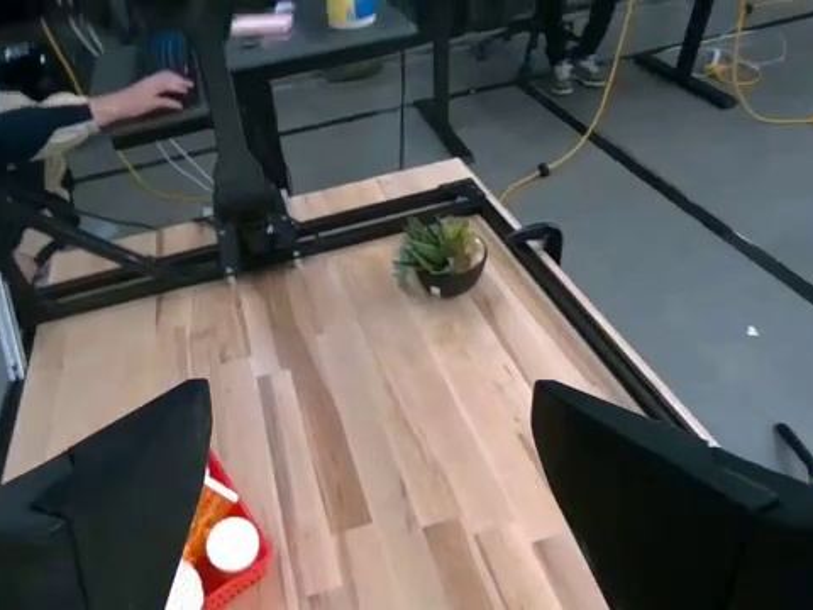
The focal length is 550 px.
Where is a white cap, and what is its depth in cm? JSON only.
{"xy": [234, 534], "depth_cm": 48.2}
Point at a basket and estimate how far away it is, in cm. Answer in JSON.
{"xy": [222, 585], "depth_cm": 48.7}
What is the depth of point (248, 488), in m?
0.594
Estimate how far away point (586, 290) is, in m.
1.926
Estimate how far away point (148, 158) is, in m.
3.079
